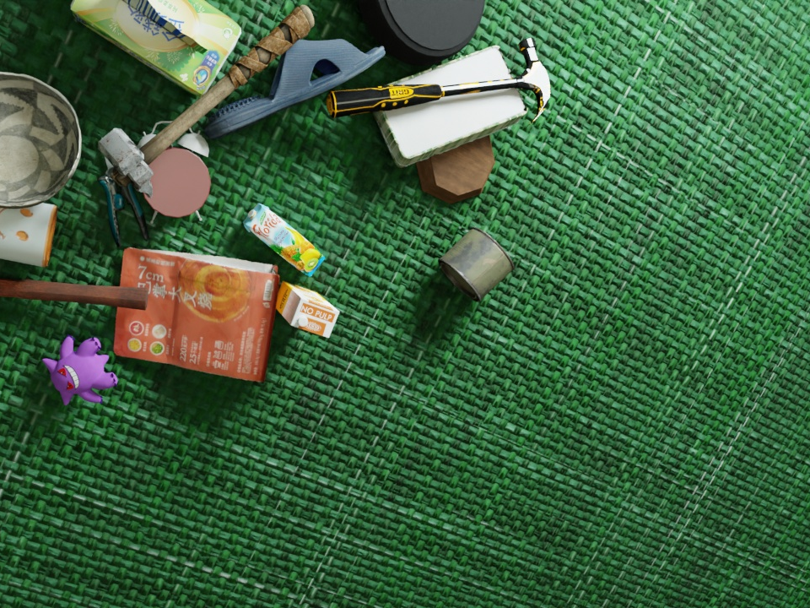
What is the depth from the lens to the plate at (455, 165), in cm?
115.8
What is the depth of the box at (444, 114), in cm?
110.7
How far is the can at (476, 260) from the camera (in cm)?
117.1
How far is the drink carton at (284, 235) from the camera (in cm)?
111.4
